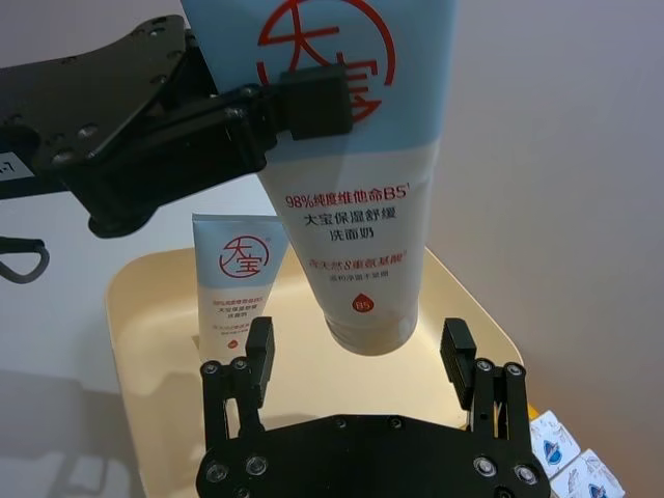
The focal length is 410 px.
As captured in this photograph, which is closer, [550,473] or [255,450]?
[255,450]

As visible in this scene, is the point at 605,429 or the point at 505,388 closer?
the point at 505,388

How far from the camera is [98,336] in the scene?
376 mm

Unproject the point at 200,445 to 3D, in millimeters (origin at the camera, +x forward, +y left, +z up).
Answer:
(331, 109, -161)

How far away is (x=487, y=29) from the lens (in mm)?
387

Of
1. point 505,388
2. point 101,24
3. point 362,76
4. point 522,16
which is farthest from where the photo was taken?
point 101,24

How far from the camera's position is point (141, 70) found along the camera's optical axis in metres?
0.120

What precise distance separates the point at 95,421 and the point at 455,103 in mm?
449

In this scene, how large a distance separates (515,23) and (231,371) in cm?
38.5

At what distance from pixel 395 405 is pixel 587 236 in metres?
0.236

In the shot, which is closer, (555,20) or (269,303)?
(555,20)

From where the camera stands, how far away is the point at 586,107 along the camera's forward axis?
324 millimetres

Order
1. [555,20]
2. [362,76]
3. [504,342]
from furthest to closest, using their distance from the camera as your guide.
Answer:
[504,342] → [555,20] → [362,76]

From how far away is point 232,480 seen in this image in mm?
104

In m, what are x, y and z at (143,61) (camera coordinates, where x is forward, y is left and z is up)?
(0.123, 0.058, 0.057)

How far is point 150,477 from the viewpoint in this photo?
307 millimetres

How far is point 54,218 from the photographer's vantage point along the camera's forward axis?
0.456 meters

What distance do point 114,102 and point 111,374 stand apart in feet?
1.038

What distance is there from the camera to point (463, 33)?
40.9cm

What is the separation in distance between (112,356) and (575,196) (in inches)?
16.88

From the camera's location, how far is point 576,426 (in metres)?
0.369

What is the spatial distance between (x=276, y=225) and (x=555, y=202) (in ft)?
0.803

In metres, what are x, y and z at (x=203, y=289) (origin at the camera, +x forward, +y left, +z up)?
(0.319, 0.102, -0.032)
